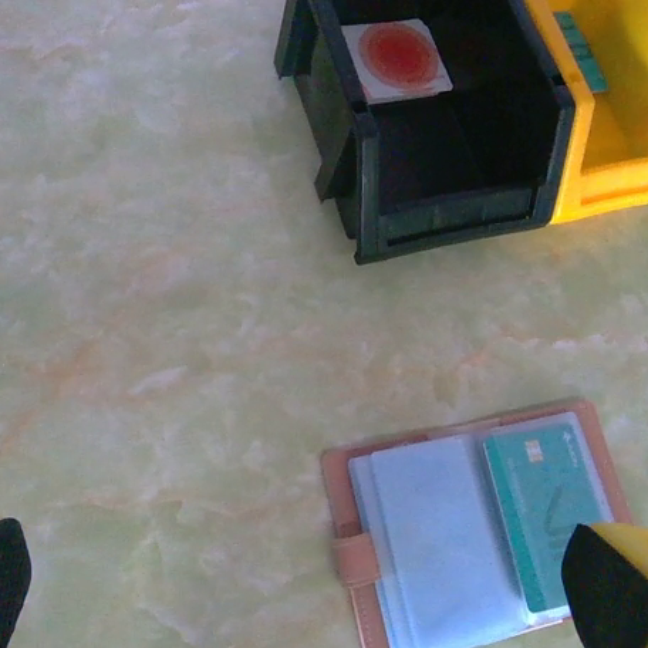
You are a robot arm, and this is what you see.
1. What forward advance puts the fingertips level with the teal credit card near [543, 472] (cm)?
roughly 15.4 cm
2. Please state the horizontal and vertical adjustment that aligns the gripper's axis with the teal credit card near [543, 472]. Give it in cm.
right: 12.9 cm; down: 13.0 cm
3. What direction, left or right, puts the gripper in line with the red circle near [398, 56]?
right
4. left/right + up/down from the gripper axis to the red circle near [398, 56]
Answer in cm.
right: 6.3 cm; up: 5.8 cm
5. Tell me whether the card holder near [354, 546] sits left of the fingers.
no
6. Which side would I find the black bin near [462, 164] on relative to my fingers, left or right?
right
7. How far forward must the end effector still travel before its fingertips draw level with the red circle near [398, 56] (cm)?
roughly 33.5 cm
